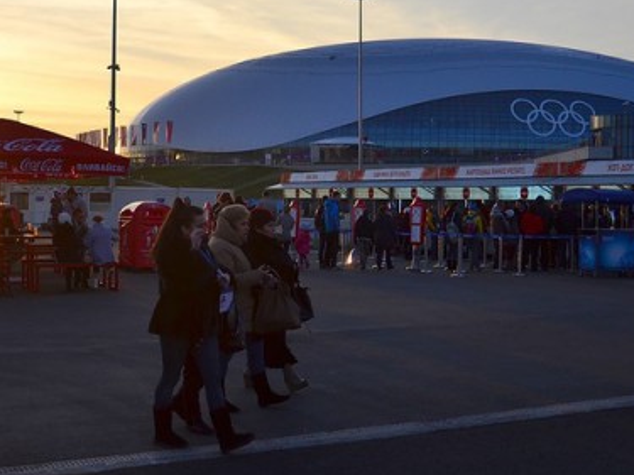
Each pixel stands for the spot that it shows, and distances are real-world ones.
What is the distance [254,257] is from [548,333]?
523cm

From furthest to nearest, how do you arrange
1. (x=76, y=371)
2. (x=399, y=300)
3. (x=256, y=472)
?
(x=399, y=300) → (x=76, y=371) → (x=256, y=472)

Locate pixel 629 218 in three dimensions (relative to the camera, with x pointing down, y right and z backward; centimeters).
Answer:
(-43, 716, -2698)

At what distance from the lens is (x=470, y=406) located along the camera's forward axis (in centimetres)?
881

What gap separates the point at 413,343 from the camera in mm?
12445

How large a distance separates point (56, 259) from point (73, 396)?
10604mm

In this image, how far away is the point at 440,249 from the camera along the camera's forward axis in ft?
91.7

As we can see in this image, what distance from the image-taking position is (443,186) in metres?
34.5

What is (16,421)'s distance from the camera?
8.14 metres

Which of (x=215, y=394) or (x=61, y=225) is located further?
(x=61, y=225)

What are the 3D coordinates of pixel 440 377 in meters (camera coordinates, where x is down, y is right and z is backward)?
(1.21, 1.06, -10.18)

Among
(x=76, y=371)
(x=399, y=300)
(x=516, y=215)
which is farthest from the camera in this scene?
(x=516, y=215)

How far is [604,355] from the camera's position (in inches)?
456

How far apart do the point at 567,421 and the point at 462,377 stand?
2020mm

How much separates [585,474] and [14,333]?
8.16 m

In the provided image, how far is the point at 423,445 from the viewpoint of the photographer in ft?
24.5

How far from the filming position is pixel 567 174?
2915cm

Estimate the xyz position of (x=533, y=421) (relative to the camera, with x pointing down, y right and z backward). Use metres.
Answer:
(1.28, 1.50, -8.21)

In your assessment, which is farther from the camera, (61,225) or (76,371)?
(61,225)

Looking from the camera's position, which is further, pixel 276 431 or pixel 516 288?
pixel 516 288

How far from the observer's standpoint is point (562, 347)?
12.2m

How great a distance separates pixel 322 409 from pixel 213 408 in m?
1.57

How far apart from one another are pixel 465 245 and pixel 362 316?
47.7 ft
